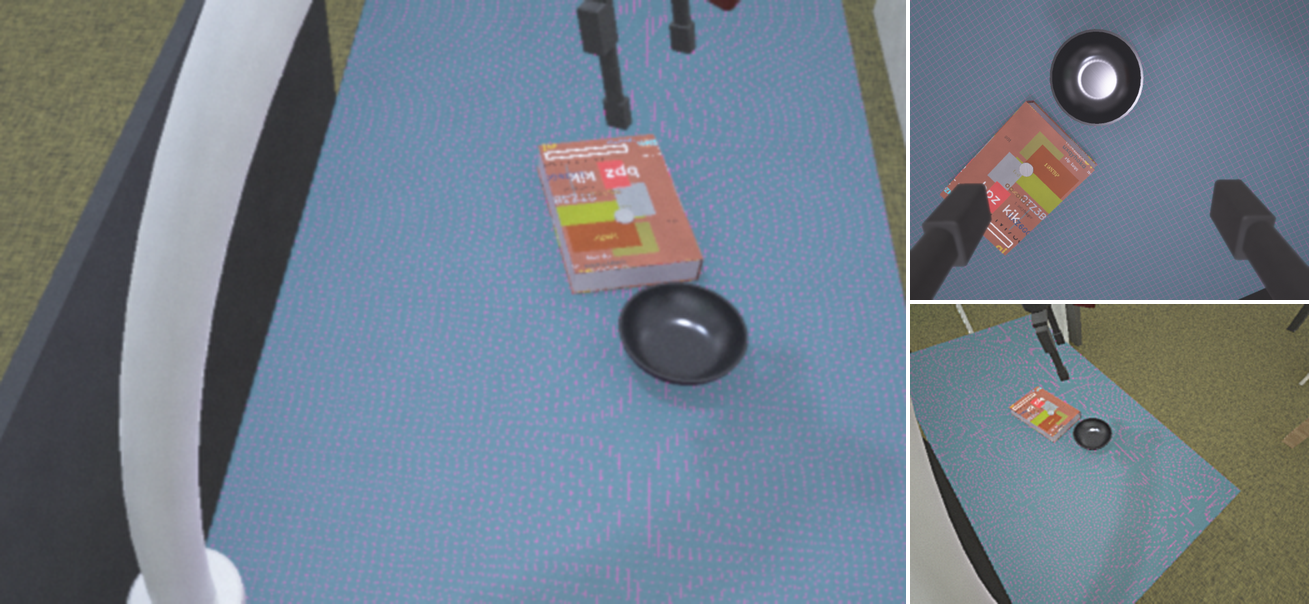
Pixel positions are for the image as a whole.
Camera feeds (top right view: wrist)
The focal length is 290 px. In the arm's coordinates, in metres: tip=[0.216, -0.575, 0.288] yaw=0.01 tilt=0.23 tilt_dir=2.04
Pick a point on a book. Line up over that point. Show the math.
Book: at (1016, 190)
Going straight down, the gripper lands at: (1123, 121)
Gap right in the image ≈ -0.150 m
Gap up in the image ≈ -0.095 m
Image right, in the arm's axes = (cos(yaw), sin(yaw)) = (cos(0.01), sin(0.01)) = (1.000, 0.010)
Image up, in the arm's axes = (-sin(yaw), cos(yaw)) = (-0.010, 1.000)
Move = gap right × image right + gap up × image up = -0.150 × (1.000, 0.010) + (-0.095) × (-0.010, 1.000) = (-0.149, -0.097) m
New position = tip + move = (0.216, -0.575) + (-0.149, -0.097) = (0.067, -0.672) m
Length of the move = √((-0.149)² + (-0.097)²) = 0.178 m
Lined up before moving (within 0.02 m)? 0.178 ≥ 0.02, so no
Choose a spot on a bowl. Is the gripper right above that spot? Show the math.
Bowl: at (1096, 77)
Going straight down, the gripper lands at: (1123, 121)
Gap right in the image ≈ -0.037 m
Gap up in the image ≈ 0.059 m
Image right, in the arm's axes = (cos(yaw), sin(yaw)) = (cos(0.01), sin(0.01)) = (1.000, 0.010)
Image up, in the arm's axes = (-sin(yaw), cos(yaw)) = (-0.010, 1.000)
Move = gap right × image right + gap up × image up = -0.037 × (1.000, 0.010) + 0.059 × (-0.010, 1.000) = (-0.038, 0.059) m
New position = tip + move = (0.216, -0.575) + (-0.038, 0.059) = (0.178, -0.516) m
Length of the move = √((-0.038)² + 0.059²) = 0.070 m
Lined up (within 0.02 m)? 0.070 ≥ 0.02, so no
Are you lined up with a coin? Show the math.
Coin: at (1026, 169)
Going straight down, the gripper lands at: (1123, 121)
Gap right in the image ≈ -0.133 m
Gap up in the image ≈ -0.064 m
Image right, in the arm's axes = (cos(yaw), sin(yaw)) = (cos(0.01), sin(0.01)) = (1.000, 0.010)
Image up, in the arm's axes = (-sin(yaw), cos(yaw)) = (-0.010, 1.000)
Move = gap right × image right + gap up × image up = -0.133 × (1.000, 0.010) + (-0.064) × (-0.010, 1.000) = (-0.132, -0.065) m
New position = tip + move = (0.216, -0.575) + (-0.132, -0.065) = (0.084, -0.640) m
Length of the move = √((-0.132)² + (-0.065)²) = 0.147 m
Lined up (within 0.02 m)? 0.147 ≥ 0.02, so no
